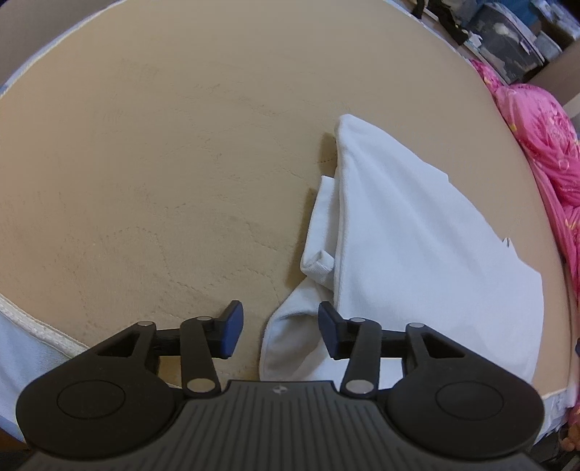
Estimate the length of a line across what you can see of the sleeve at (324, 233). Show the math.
Physical size ≈ 2.3 cm
Edges: (307, 232), (337, 234)
Size in the image = √((337 − 307)² + (234 − 232)²) = 30 px
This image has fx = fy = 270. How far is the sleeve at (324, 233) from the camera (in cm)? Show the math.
Depth = focal length × physical size ÷ size in the image = 270 × 2.3 ÷ 30 = 20.7 cm
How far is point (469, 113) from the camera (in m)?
0.560
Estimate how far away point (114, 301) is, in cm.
16.3
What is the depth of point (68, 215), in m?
0.168
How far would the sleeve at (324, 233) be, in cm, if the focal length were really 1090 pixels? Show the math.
Depth = focal length × physical size ÷ size in the image = 1090 × 2.3 ÷ 30 = 83.6 cm
